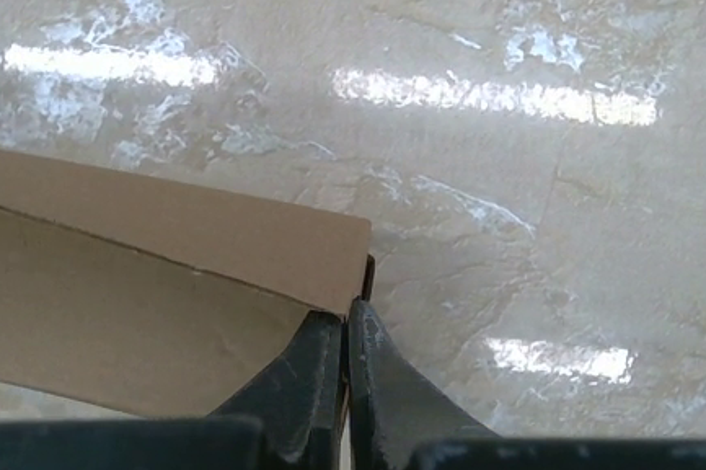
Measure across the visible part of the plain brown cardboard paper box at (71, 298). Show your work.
Real size ≈ 6.1 cm
Edges: (54, 391), (95, 168)
Apparent size = sqrt((95 - 54)^2 + (391 - 168)^2) = 227 px
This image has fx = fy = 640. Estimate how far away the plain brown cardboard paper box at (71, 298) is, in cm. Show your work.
Distance = focal length * real size / apparent size = 640 * 6.1 / 227 = 17.2 cm
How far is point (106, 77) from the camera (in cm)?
25.3
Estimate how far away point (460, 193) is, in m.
0.249
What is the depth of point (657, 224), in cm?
24.6
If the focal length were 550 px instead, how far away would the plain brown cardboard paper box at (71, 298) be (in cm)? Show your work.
Distance = focal length * real size / apparent size = 550 * 6.1 / 227 = 14.8 cm
